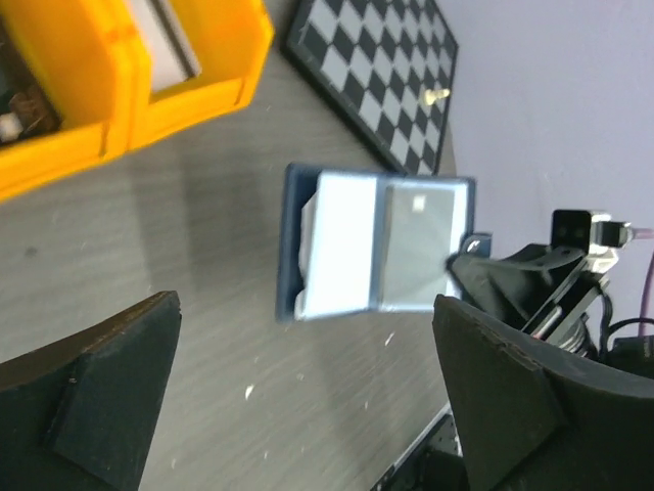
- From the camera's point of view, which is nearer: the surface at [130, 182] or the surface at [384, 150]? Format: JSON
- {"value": "surface at [130, 182]"}
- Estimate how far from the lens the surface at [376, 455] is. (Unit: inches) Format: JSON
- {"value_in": 20.7}
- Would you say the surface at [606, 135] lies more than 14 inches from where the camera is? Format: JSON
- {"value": true}
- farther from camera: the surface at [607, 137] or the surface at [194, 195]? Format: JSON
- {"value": "surface at [607, 137]"}
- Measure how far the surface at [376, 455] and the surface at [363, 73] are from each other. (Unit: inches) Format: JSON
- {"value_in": 17.7}
